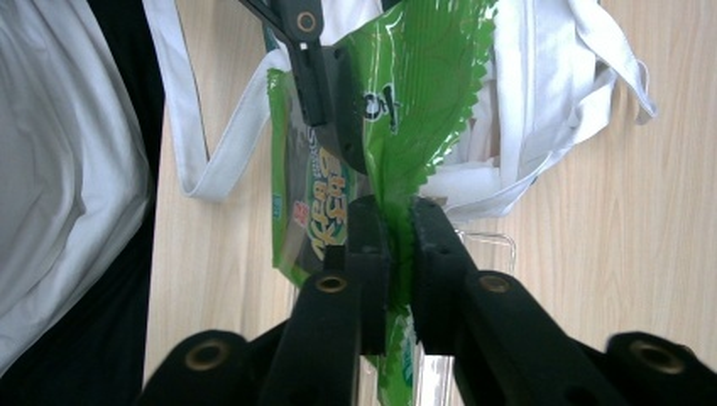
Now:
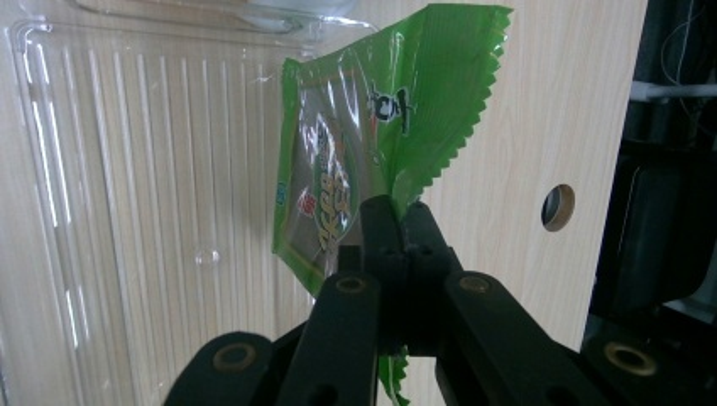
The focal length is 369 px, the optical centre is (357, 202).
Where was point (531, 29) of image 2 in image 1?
[632, 210]
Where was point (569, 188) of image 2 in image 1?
[689, 348]
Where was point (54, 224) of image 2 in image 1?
hidden
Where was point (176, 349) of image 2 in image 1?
out of view
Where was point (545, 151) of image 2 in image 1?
[656, 310]
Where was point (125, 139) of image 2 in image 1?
hidden
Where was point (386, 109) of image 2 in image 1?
moved
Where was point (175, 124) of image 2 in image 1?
hidden
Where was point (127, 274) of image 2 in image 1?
hidden
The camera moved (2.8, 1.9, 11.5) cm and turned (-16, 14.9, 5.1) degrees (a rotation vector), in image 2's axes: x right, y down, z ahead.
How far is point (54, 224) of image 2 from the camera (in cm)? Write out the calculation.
In image 1: hidden, so can't triangulate
Estimated depth ≈ 19.2 cm
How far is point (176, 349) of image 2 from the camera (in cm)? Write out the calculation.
In image 1: out of view, so can't triangulate
Estimated depth ≈ 23.4 cm
